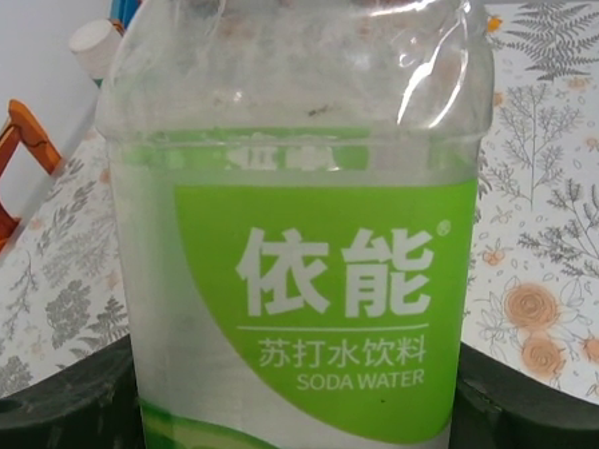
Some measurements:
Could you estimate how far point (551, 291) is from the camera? Depth: 0.419 meters.
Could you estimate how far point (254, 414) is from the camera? Depth: 0.072 meters.
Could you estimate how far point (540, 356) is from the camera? Depth: 0.393 meters.
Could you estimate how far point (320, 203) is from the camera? Depth: 0.065 meters.
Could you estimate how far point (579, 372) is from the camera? Depth: 0.380 meters.
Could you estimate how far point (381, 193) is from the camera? Depth: 0.065 meters.
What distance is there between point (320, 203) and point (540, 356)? It comes to 0.387 meters.
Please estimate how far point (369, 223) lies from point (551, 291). Roughly 0.406 meters.
